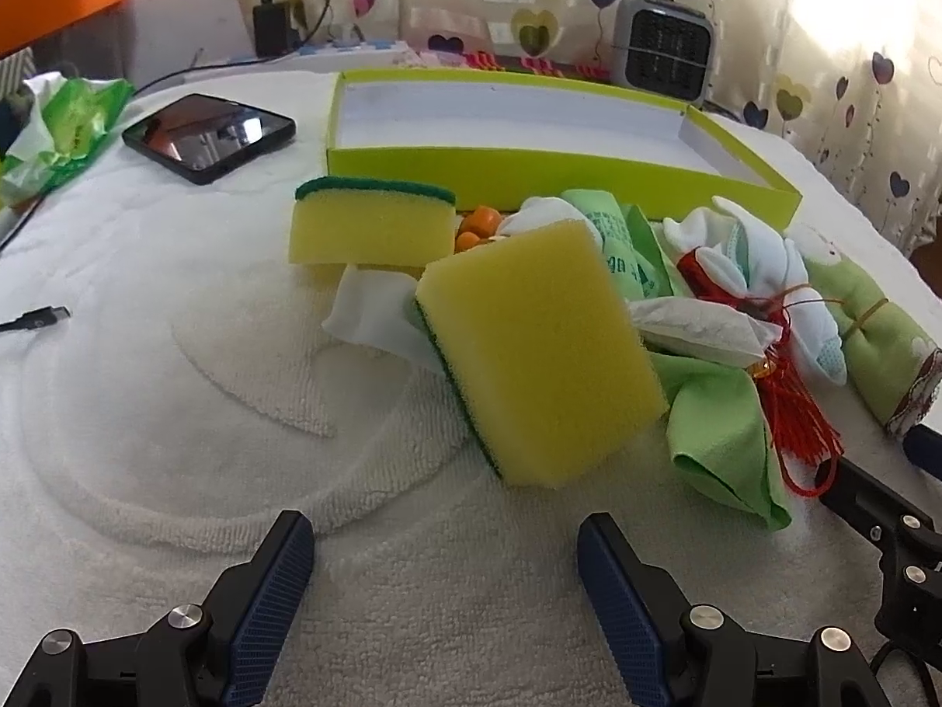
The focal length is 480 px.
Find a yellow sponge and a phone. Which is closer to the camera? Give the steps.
Yellow sponge: at (556, 382), depth ≈ 11.1 cm
Phone: at (198, 137), depth ≈ 25.2 cm
Compare the depths: 11.1 < 25.2
Closer: yellow sponge
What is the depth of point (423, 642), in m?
0.10
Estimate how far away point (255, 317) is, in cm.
16.5
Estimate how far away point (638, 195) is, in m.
0.21
